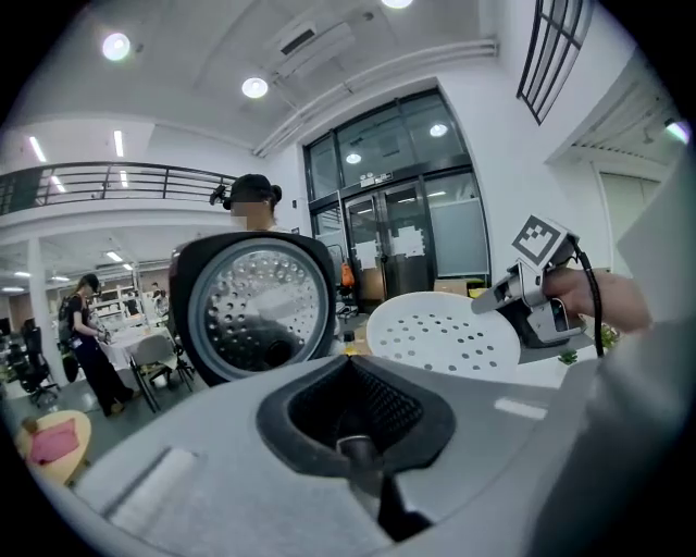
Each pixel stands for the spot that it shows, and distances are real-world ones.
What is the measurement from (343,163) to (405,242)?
229.4 centimetres

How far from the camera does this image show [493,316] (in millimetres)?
212

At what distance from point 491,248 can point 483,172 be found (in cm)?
116.9

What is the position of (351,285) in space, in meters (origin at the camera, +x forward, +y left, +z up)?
(3.174, -0.128, -0.170)

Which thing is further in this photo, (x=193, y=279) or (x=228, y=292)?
(x=228, y=292)

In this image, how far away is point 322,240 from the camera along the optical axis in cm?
383.7

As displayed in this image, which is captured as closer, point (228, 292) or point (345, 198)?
point (228, 292)

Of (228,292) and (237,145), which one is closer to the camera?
(228,292)

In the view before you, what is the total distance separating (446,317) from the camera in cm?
28.2

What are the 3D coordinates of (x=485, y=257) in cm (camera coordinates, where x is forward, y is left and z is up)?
(218.7, -229.3, 32.1)

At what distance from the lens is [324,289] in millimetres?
308

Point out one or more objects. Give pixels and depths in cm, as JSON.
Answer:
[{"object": "open lid", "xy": [256, 308], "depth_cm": 22.5}]

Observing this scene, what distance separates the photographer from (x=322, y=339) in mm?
305

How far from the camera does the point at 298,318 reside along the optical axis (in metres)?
0.281

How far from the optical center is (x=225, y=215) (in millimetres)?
2986

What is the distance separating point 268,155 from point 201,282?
5614 mm

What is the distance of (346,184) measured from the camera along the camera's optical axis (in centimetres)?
333.3

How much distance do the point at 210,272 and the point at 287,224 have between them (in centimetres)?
415.4
